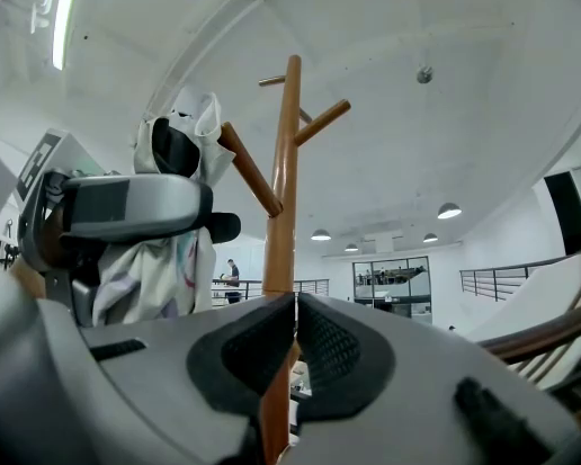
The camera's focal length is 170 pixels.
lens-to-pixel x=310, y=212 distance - 5.30 m.
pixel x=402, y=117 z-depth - 2.10 m.
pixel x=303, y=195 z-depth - 4.51 m.
